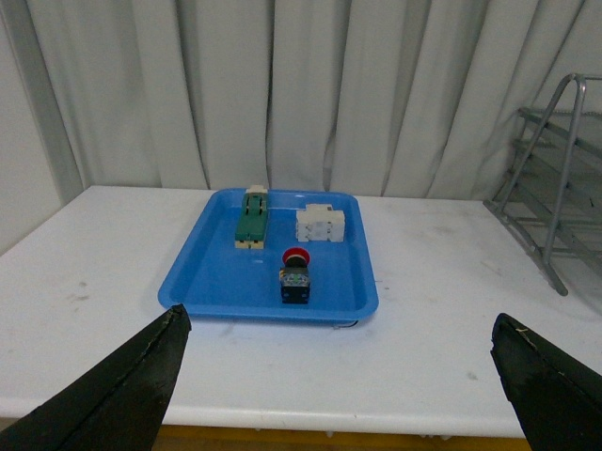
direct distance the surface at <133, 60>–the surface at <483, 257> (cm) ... 65.4
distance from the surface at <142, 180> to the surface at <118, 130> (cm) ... 10.7
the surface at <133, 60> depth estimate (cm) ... 62.0
